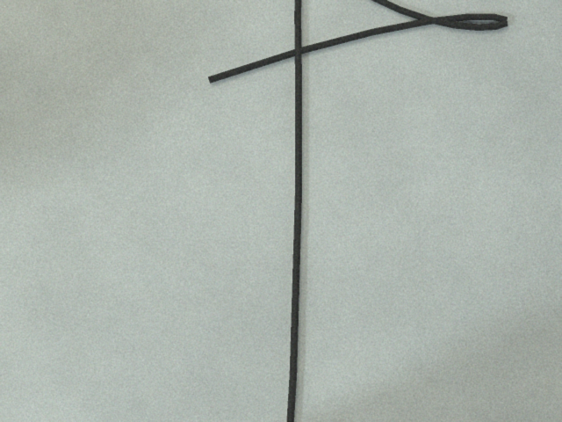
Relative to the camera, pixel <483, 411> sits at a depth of 49 cm.
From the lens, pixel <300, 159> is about 51 cm away.
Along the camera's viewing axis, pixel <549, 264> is 50 cm out.
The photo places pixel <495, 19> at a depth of 53 cm.
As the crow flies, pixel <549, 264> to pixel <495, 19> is 11 cm.
